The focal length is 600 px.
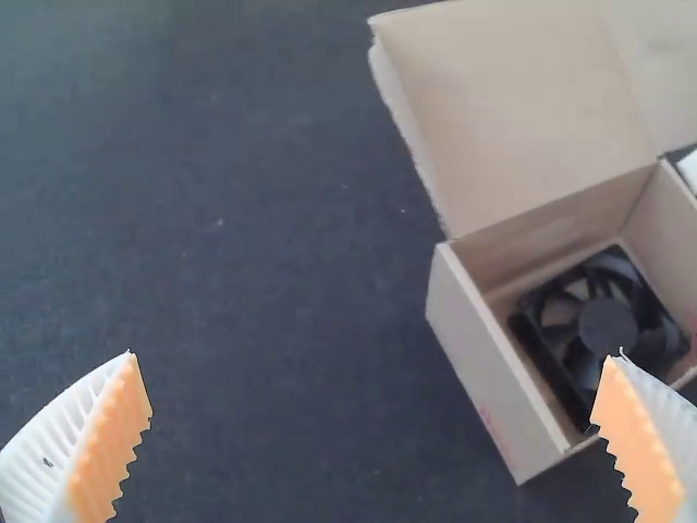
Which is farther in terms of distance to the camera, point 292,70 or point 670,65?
point 292,70

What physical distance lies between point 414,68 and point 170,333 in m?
0.229

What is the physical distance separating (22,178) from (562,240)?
0.449 metres

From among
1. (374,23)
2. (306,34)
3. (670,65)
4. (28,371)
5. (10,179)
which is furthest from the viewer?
(306,34)

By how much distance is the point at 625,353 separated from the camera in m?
0.318

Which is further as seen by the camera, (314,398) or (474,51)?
(314,398)

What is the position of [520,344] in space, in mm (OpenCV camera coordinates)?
(94, 47, 381)

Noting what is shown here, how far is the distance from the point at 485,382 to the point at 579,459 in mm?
92

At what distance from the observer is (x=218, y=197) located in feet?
1.424

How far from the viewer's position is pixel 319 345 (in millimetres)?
378

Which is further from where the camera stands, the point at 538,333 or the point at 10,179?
the point at 10,179

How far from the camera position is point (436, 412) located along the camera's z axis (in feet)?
1.174

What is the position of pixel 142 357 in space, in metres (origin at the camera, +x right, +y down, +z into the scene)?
(-0.154, 0.057, 0.367)

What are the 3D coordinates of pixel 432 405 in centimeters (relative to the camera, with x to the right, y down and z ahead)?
(3.5, 8.2, 36.0)

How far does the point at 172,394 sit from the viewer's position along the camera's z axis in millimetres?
356

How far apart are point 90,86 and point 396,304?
14.67 inches

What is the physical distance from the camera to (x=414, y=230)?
0.425 metres

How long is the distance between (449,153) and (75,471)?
10.30 inches

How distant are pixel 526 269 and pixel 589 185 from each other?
0.272 ft

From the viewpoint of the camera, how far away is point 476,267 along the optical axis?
357 millimetres

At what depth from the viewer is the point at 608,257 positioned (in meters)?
0.373

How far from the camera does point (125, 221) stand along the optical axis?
1.383ft

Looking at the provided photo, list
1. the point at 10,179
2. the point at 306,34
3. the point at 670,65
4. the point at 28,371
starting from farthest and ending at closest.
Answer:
1. the point at 306,34
2. the point at 10,179
3. the point at 28,371
4. the point at 670,65
